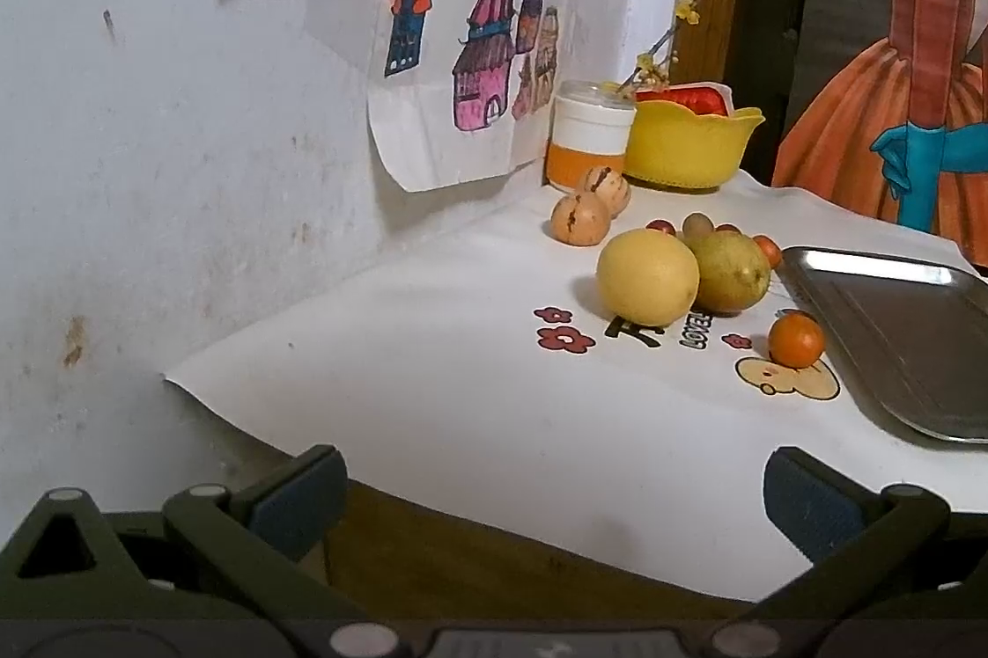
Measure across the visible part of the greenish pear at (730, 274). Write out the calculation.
Physical size: about 5.5 cm
Edges: (723, 227), (737, 314)
Size in pixels = sqrt((737 - 723)^2 + (314 - 227)^2) = 88 px
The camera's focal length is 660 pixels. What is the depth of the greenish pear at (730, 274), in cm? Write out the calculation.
Depth = focal length * physical size / size in pixels = 660 * 5.5 / 88 = 41.2 cm
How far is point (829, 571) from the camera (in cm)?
7.3
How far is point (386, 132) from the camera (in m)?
0.373
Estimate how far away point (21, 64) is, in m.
0.151
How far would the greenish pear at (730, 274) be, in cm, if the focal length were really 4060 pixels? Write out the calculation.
Depth = focal length * physical size / size in pixels = 4060 * 5.5 / 88 = 253.8 cm
